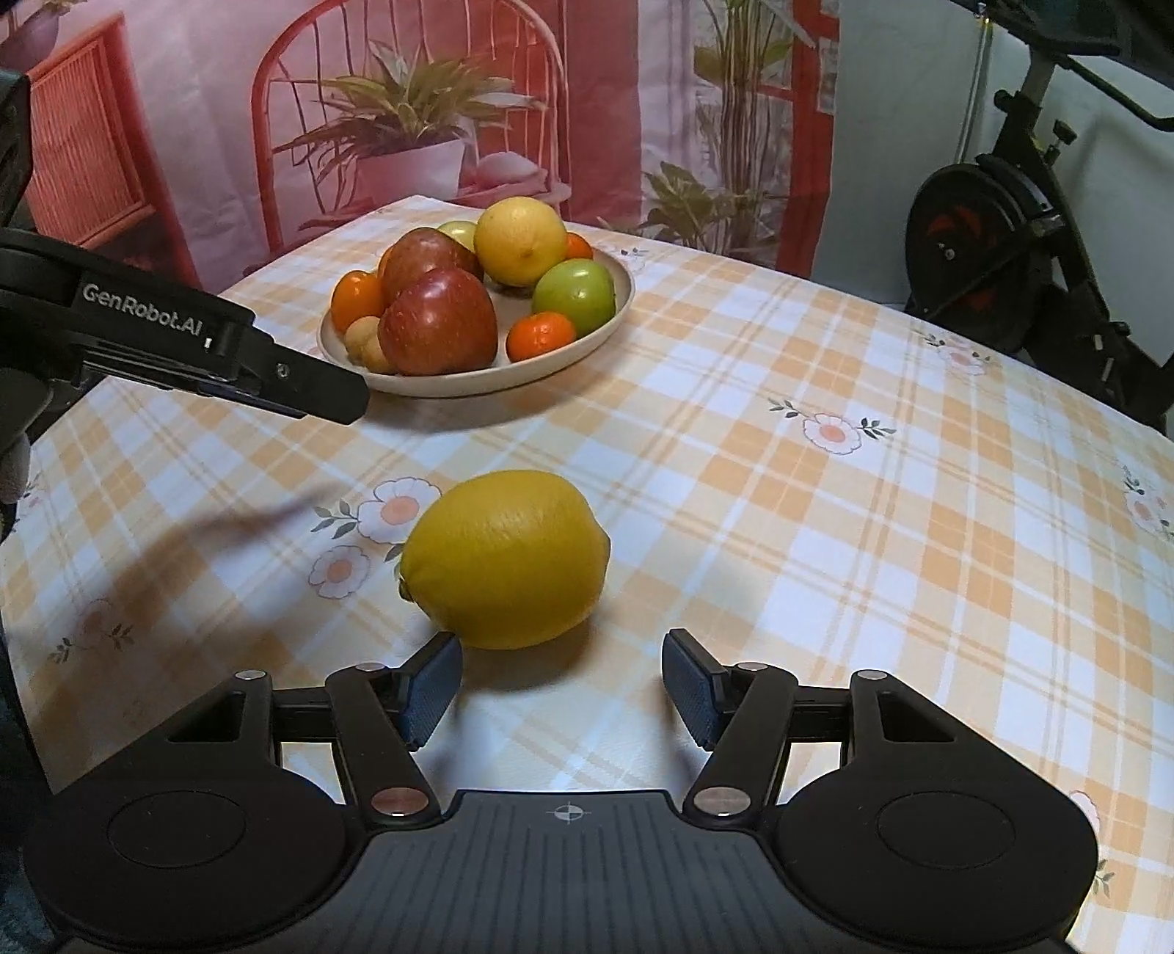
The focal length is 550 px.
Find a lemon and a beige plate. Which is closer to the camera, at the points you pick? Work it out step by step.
Lemon: pixel (503, 561), depth ≈ 12.8 cm
Beige plate: pixel (328, 336), depth ≈ 30.5 cm
Depths: 12.8 < 30.5
Answer: lemon
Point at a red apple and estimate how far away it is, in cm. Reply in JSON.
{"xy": [442, 323], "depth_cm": 23.9}
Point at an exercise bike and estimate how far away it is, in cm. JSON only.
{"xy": [984, 286], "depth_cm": 86.9}
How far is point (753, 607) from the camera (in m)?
0.19
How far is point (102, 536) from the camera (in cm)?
23.6
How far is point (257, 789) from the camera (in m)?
0.05
